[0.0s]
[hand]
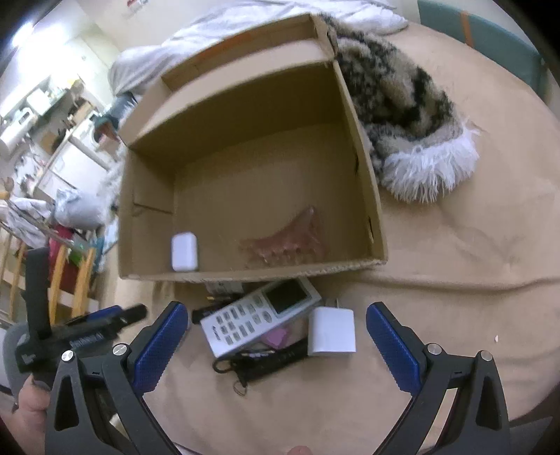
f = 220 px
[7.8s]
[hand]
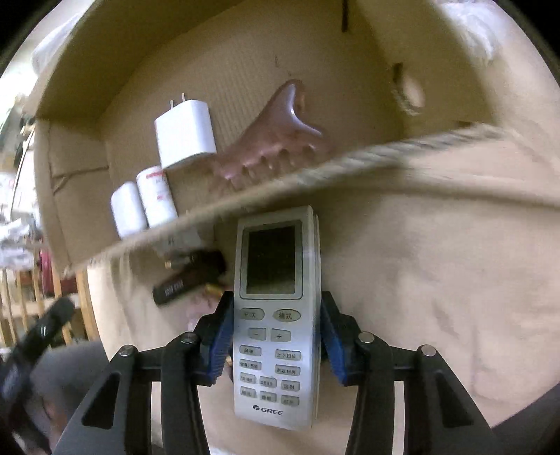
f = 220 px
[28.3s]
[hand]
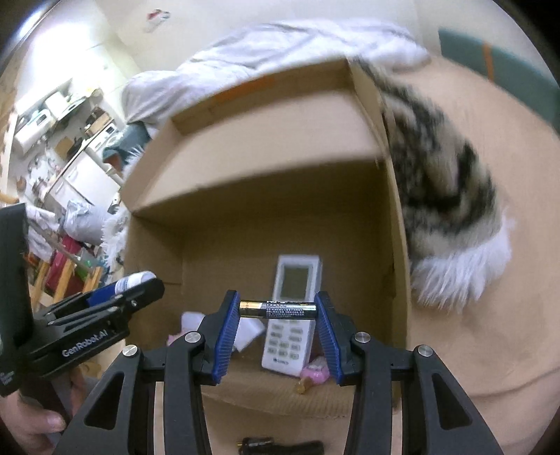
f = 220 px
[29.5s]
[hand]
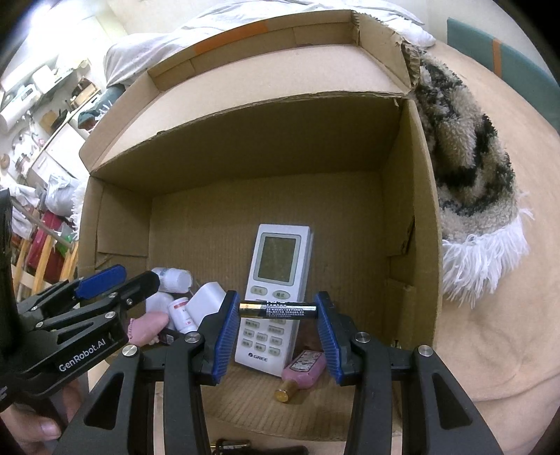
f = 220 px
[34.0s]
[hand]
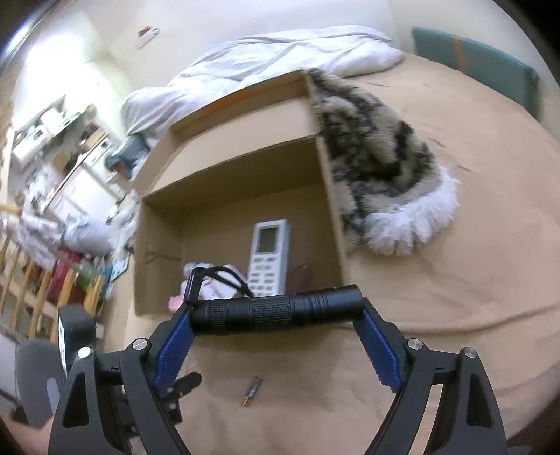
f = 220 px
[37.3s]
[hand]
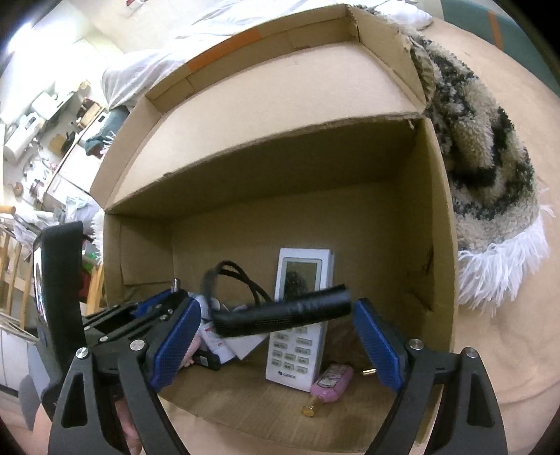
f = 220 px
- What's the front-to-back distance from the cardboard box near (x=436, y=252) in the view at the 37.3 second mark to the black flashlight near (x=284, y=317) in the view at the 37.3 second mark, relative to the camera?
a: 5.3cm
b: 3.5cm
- a
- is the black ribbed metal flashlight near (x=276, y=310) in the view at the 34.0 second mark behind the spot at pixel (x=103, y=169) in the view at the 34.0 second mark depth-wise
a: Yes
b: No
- b
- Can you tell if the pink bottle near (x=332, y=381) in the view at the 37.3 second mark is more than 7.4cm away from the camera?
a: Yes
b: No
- a
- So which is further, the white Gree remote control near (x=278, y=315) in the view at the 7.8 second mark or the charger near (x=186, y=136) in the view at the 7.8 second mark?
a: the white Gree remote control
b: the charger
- b
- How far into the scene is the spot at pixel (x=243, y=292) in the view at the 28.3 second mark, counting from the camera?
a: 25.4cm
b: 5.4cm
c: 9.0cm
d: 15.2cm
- a
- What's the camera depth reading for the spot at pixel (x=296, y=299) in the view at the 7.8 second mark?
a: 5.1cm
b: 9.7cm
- b
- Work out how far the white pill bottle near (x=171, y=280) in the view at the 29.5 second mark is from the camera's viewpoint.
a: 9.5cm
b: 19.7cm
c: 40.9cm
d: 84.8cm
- b
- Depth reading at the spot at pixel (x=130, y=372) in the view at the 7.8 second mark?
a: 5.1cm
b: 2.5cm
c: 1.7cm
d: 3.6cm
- a
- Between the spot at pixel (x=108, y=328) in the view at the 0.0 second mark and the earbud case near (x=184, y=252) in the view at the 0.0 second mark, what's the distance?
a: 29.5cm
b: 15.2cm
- b
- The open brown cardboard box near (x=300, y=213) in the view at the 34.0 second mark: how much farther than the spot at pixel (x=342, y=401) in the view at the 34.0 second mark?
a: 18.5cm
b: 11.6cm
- b
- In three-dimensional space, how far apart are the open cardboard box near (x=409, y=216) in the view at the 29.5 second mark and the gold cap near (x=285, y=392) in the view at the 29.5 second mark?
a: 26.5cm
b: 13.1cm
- b
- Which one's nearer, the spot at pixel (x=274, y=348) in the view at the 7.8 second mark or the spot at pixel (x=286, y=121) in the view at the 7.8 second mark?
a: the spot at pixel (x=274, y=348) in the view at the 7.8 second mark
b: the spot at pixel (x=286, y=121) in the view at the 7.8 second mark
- a
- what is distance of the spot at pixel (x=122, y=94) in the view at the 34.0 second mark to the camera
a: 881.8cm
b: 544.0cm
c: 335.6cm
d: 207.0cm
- d
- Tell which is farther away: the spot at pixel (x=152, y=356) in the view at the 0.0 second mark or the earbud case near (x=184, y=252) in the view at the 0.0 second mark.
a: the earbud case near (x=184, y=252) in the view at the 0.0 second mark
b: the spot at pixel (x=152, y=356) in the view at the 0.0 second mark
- a
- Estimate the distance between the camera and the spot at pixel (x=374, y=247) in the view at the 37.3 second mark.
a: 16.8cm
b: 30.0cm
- a
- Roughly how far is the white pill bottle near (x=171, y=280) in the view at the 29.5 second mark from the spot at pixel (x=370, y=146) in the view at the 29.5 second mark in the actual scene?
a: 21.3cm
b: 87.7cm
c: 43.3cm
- a
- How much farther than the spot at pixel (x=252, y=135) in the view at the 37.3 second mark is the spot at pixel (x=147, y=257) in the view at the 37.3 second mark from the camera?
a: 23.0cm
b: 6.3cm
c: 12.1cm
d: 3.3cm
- c
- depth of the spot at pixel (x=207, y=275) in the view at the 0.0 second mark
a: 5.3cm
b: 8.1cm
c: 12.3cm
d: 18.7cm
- d
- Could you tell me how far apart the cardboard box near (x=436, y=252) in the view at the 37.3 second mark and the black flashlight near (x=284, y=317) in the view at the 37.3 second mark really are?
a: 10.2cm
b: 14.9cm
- a
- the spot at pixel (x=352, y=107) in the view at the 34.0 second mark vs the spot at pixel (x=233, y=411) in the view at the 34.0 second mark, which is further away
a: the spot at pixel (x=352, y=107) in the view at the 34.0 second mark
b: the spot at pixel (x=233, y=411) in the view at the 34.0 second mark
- a
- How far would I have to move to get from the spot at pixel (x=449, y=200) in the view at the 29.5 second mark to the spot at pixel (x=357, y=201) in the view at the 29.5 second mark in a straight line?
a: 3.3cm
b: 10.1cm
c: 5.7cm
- b
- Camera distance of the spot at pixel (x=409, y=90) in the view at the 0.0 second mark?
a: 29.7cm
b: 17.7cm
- b
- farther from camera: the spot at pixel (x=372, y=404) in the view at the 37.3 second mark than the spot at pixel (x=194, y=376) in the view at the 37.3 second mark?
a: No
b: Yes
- a
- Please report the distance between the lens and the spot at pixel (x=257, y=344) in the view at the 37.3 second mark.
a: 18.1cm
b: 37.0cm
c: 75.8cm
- a
